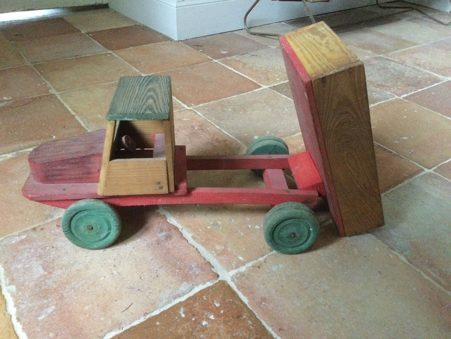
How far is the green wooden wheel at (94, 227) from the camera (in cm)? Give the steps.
Endpoints: (61, 223), (121, 224)
Physical span ~ 7.3 cm
Apparent span = sqrt((121 - 61)**2 + (224 - 223)**2) = 60 px
Focal length ~ 400 px
Depth = focal length * physical span / apparent span = 400 * 7.3 / 60 = 48.7 cm
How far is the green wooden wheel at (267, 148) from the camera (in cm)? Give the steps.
Endpoints: (251, 170), (284, 141)
Physical span ~ 6.9 cm
Apparent span = sqrt((284 - 251)**2 + (170 - 141)**2) = 44 px
Depth = focal length * physical span / apparent span = 400 * 6.9 / 44 = 62.7 cm
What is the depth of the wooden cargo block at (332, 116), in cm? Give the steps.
Endpoints: (315, 24), (363, 232)
Physical span ~ 27.9 cm
Apparent span = sqrt((363 - 315)**2 + (232 - 24)**2) = 213 px
Depth = focal length * physical span / apparent span = 400 * 27.9 / 213 = 52.4 cm
